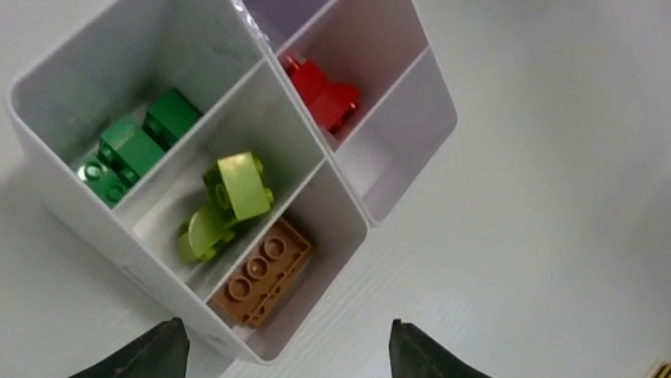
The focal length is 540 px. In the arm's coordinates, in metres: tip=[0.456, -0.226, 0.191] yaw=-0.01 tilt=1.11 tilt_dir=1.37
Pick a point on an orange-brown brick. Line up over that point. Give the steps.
Orange-brown brick: pixel (248, 297)
Where the gripper would land: (189, 358)
Offset right in the picture ≈ 0.028 m
Offset up in the picture ≈ 0.033 m
Picture right, in the arm's axes = (cos(yaw), sin(yaw)) = (cos(-0.01), sin(-0.01)) = (1.000, -0.010)
Picture up, in the arm's axes = (-sin(yaw), cos(yaw)) = (0.010, 1.000)
Move = offset right * picture right + offset up * picture up = 0.028 * (1.000, -0.010) + 0.033 * (0.010, 1.000) = (0.028, 0.033) m
Goal = tip + move = (0.456, -0.226) + (0.028, 0.033) = (0.484, -0.193) m
Distance to move = sqrt(0.028^2 + 0.033^2) = 0.043 m
Lined up before the move (within 0.02 m)? 0.043 >= 0.02, so no
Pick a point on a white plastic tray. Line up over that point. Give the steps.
White plastic tray: pixel (202, 29)
Where the gripper would land: (189, 358)
Offset right in the picture ≈ -0.015 m, ignoring height (the point only appears right of the landing spot because of the viewpoint)
Offset up in the picture ≈ 0.138 m
Picture right, in the arm's axes = (cos(yaw), sin(yaw)) = (cos(-0.01), sin(-0.01)) = (1.000, -0.010)
Picture up, in the arm's axes = (-sin(yaw), cos(yaw)) = (0.010, 1.000)
Move = offset right * picture right + offset up * picture up = -0.015 * (1.000, -0.010) + 0.138 * (0.010, 1.000) = (-0.014, 0.138) m
Goal = tip + move = (0.456, -0.226) + (-0.014, 0.138) = (0.442, -0.088) m
Distance to move = sqrt((-0.014)^2 + 0.138^2) = 0.139 m
Lined up before the move (within 0.02 m)? 0.139 >= 0.02, so no
